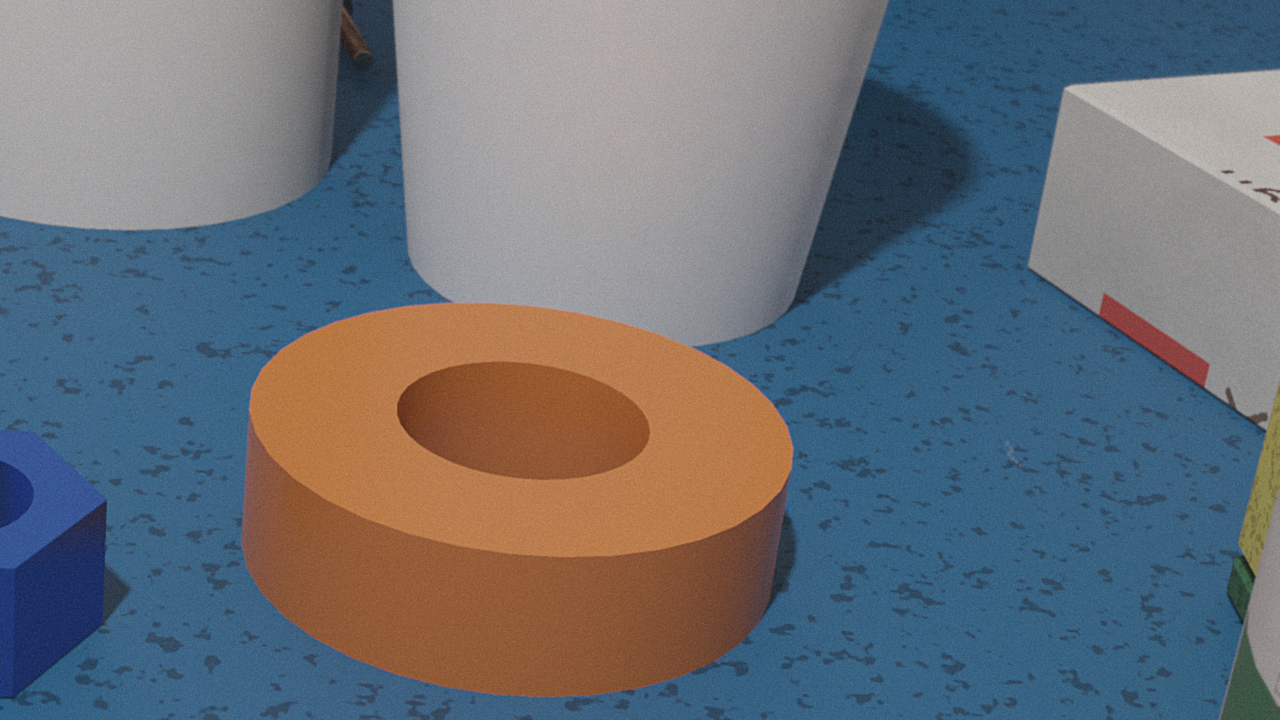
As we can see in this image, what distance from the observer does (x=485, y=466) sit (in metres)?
0.34

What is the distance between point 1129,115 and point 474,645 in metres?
0.17

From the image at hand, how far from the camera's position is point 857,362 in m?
0.39

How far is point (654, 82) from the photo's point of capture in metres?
0.36

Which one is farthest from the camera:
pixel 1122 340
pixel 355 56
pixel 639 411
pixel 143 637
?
pixel 355 56

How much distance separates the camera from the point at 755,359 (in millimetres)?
391

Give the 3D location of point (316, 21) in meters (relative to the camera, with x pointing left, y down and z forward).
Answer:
(0.052, -0.055, 0.415)

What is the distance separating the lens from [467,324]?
0.34 meters

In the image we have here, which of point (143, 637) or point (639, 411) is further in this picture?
point (639, 411)

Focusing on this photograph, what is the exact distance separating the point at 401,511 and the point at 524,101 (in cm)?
9.2

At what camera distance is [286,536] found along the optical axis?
305mm

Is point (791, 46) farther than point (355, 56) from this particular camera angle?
No

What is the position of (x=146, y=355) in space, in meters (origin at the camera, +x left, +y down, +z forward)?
(0.071, -0.001, 0.367)

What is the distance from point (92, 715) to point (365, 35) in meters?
0.24

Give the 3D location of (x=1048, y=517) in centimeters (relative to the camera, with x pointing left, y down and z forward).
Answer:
(-5.7, 2.2, 35.6)

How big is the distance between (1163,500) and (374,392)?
0.383ft

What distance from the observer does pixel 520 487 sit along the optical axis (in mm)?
305

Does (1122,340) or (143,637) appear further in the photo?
(1122,340)

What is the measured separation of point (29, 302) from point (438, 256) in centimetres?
6.2

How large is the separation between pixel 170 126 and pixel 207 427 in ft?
0.23

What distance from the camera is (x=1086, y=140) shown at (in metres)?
0.42

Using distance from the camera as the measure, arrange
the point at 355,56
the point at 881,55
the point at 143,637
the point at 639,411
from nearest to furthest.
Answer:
the point at 143,637 → the point at 639,411 → the point at 355,56 → the point at 881,55

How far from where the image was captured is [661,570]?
297 millimetres
